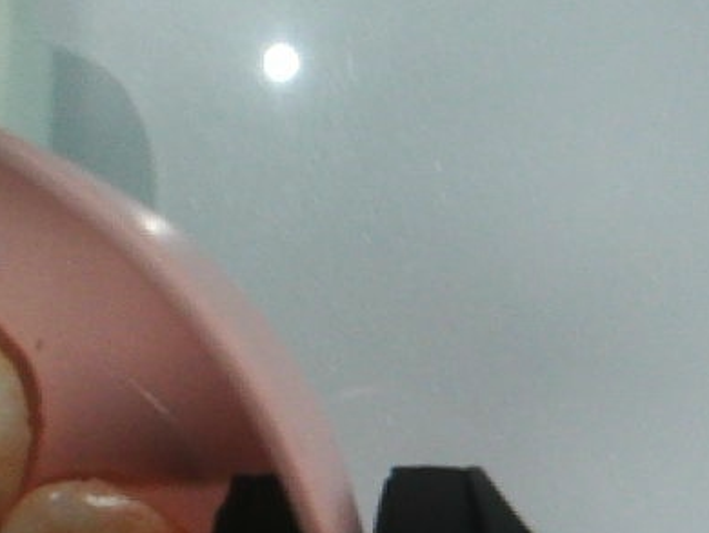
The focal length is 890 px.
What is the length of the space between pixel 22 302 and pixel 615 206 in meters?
0.190

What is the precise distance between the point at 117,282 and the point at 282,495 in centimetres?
4.4

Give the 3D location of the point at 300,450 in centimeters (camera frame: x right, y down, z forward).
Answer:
(-0.9, 3.1, 14.9)

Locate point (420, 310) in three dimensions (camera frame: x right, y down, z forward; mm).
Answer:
(21, 14, 277)

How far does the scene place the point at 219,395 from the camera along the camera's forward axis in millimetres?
132

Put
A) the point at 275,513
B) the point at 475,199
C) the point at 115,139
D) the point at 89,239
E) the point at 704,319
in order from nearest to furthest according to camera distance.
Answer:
the point at 275,513 → the point at 89,239 → the point at 704,319 → the point at 475,199 → the point at 115,139

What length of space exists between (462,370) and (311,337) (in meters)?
0.048

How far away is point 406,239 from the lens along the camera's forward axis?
0.283 meters

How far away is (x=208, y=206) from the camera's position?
29.8 centimetres

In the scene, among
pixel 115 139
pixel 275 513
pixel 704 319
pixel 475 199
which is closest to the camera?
pixel 275 513

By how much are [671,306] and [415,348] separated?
76mm

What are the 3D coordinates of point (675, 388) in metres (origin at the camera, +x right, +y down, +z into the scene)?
(0.092, 0.035, 0.258)

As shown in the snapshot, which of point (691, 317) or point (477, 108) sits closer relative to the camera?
point (691, 317)

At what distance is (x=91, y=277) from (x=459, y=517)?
0.063 metres

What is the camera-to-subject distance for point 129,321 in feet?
0.429

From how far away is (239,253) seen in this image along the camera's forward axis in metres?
0.292

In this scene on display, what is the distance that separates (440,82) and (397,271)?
0.063 metres

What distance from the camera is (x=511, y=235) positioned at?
277 mm

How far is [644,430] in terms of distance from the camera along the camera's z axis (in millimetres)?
257

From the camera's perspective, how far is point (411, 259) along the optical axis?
281 millimetres

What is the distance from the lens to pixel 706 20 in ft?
0.914

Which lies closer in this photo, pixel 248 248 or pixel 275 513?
pixel 275 513

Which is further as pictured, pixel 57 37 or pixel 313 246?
pixel 57 37
